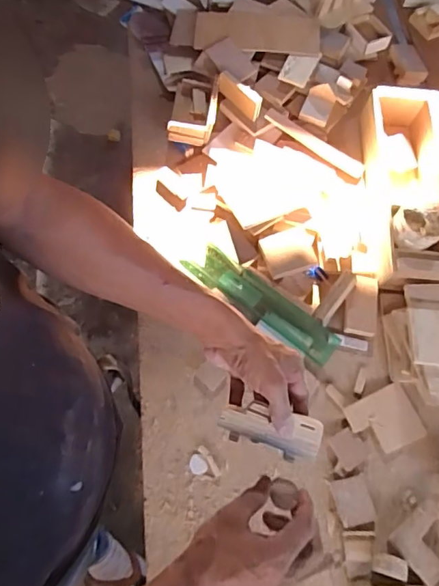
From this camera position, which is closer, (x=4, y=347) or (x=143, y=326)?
(x=4, y=347)

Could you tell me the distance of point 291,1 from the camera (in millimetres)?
877

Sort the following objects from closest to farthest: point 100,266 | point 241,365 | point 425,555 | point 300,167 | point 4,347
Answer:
1. point 4,347
2. point 100,266
3. point 241,365
4. point 425,555
5. point 300,167

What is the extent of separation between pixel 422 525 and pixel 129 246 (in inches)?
18.22

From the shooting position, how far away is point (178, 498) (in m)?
0.63

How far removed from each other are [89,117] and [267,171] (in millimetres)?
1120

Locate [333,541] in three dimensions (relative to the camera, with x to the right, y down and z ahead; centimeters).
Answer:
(12.8, 27.6, 63.5)

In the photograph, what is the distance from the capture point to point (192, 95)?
0.81m

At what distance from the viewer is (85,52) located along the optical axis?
1707 millimetres

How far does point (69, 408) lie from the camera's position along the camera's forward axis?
40.8 centimetres

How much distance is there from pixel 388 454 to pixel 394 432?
0.090ft

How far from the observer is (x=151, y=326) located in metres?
0.71

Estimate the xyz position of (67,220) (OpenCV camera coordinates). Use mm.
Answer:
(-138, -69, 436)

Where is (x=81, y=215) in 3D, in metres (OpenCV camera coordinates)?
(-0.127, -0.074, 0.440)

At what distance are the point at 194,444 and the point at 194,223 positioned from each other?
30.9 centimetres

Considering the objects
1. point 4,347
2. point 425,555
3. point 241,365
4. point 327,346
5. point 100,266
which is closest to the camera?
point 4,347

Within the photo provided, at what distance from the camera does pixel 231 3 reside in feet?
2.73

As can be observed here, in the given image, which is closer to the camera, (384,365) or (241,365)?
(241,365)

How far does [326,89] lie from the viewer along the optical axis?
804mm

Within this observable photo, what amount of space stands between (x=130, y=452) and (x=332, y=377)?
2.781ft

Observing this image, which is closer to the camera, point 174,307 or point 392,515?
point 174,307

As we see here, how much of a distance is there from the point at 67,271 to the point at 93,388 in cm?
10.9

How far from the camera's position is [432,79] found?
863 mm
